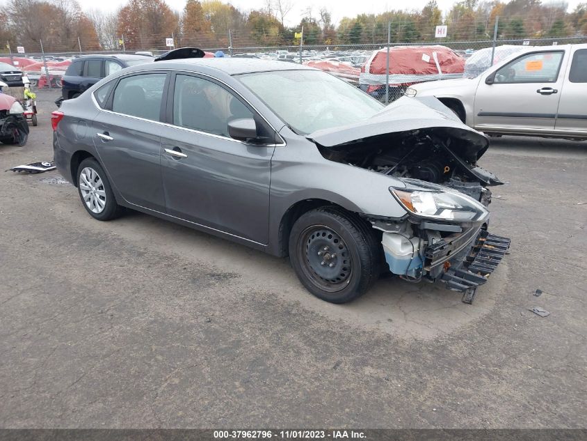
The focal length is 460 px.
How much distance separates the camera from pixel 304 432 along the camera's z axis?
235 cm

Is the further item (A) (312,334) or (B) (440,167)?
(B) (440,167)

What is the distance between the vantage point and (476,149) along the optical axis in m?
3.94

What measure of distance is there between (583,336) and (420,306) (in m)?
1.07

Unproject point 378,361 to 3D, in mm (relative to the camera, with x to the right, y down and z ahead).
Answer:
(529, 880, 2887)

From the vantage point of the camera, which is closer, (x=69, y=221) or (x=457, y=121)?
(x=457, y=121)

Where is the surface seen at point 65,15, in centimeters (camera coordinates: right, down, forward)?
(-2589, -2325, 5239)

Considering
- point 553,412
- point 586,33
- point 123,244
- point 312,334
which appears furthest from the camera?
point 586,33

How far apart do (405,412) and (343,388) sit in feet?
1.19

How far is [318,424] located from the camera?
7.85ft

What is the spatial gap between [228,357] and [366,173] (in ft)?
5.08

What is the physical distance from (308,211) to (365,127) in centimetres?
76

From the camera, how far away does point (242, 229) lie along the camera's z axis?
3894 millimetres

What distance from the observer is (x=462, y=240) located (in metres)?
3.42

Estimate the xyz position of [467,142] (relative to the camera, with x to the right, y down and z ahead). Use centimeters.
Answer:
(145, -65, 384)

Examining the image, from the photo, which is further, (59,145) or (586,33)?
(586,33)

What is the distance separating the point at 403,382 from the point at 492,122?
294 inches

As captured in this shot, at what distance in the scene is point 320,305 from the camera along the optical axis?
3.52 m

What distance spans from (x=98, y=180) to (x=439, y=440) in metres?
4.30

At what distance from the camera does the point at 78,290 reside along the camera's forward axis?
377cm

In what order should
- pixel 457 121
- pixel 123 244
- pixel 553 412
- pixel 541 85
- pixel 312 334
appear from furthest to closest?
pixel 541 85, pixel 123 244, pixel 457 121, pixel 312 334, pixel 553 412

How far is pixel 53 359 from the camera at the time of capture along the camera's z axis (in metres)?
2.92

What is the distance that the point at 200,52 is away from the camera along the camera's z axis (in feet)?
17.4
